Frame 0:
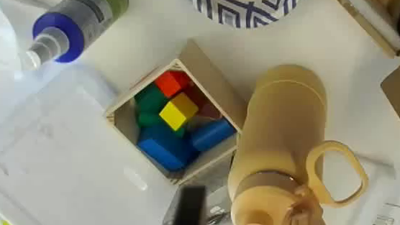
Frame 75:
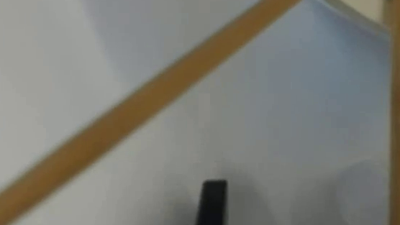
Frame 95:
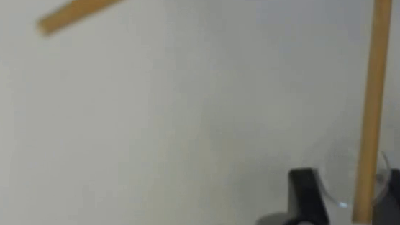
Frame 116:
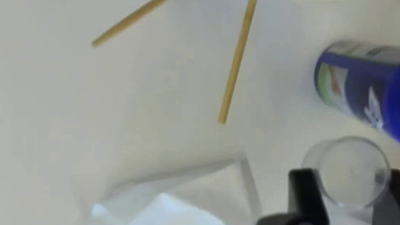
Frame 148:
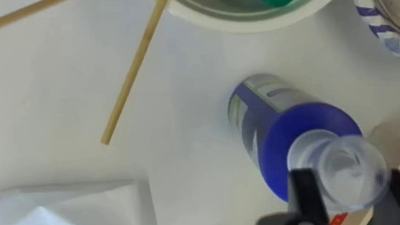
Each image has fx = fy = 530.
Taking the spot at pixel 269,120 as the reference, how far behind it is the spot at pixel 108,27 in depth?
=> Measured from the camera, the spot at pixel 108,27 sits behind the spot at pixel 269,120 by 4.5 inches.
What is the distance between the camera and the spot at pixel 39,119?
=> From where the picture was taken, the spot at pixel 39,119 is about 14.8 inches away.
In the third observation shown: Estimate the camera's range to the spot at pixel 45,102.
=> The spot at pixel 45,102 lies at roughly 8.2 inches from the camera.
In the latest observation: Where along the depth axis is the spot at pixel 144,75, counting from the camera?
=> The depth of the spot at pixel 144,75 is 14.8 inches.
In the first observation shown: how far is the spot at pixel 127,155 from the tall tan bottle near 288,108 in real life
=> A string stretched from the tall tan bottle near 288,108 to the spot at pixel 127,155 would measure 10.4 inches.
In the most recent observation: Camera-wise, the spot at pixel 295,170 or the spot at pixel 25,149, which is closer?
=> The nearer to the camera, of the spot at pixel 295,170 and the spot at pixel 25,149, is the spot at pixel 295,170.
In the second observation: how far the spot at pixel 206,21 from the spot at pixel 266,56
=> The actual distance between the spot at pixel 206,21 and the spot at pixel 266,56 is close to 1.0 inches.
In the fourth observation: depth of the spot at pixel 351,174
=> From the lens, the spot at pixel 351,174 is about 6.2 inches away.
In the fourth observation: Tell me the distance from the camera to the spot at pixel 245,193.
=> The camera sees the spot at pixel 245,193 at a depth of 15.5 inches.
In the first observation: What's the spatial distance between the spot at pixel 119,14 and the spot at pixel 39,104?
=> The actual distance between the spot at pixel 119,14 and the spot at pixel 39,104 is close to 6.5 inches.
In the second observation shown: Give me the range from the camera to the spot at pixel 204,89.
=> The spot at pixel 204,89 has a depth from the camera of 7.2 inches.
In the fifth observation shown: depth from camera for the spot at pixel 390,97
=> The range from the camera to the spot at pixel 390,97 is 15.5 inches.
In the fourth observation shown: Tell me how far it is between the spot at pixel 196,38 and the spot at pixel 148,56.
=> The spot at pixel 196,38 and the spot at pixel 148,56 are 1.5 inches apart.
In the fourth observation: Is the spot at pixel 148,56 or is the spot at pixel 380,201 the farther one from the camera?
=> Of the spot at pixel 148,56 and the spot at pixel 380,201, the one with the larger depth is the spot at pixel 148,56.
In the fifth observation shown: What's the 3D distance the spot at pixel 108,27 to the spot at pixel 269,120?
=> The actual distance between the spot at pixel 108,27 and the spot at pixel 269,120 is close to 6.3 inches.
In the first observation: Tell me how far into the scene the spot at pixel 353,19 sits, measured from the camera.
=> The distance from the camera to the spot at pixel 353,19 is 24.0 inches.
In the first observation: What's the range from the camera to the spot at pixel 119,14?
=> The distance from the camera to the spot at pixel 119,14 comes out to 24.7 inches.
